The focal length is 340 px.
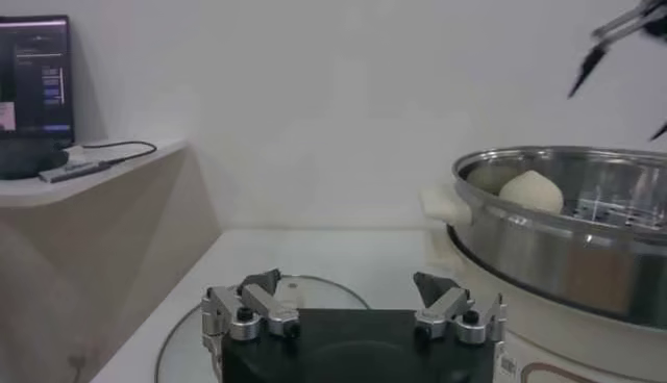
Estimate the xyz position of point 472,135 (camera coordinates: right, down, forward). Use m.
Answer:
(0.278, -0.123, 0.686)

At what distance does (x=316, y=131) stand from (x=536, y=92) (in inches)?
17.03

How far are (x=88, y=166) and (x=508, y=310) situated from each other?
57.8cm

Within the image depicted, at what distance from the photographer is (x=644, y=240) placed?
236 millimetres

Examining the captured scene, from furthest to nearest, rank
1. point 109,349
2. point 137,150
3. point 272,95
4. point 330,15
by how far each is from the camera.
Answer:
point 109,349
point 272,95
point 330,15
point 137,150

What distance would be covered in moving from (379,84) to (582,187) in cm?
38.9

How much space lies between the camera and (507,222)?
301 millimetres

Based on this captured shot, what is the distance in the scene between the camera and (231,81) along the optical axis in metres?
0.706

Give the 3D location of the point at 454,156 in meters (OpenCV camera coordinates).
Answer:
(0.247, -0.083, 0.700)

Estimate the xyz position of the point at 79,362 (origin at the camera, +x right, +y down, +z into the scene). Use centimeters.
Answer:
(-71.8, 46.8, 96.2)

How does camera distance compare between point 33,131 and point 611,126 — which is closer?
point 611,126

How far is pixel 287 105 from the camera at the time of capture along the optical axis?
2.318ft

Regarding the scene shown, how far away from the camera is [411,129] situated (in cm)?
69.4

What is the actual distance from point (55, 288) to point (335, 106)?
2.861 ft

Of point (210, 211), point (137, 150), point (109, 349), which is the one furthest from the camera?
point (109, 349)

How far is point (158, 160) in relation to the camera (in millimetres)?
766

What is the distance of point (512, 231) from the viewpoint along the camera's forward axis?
0.298 m

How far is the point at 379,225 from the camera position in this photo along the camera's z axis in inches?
29.70

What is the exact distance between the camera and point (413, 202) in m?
0.734

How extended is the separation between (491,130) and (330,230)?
0.389 meters

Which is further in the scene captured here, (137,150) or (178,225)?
(178,225)

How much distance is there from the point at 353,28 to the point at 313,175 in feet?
0.983
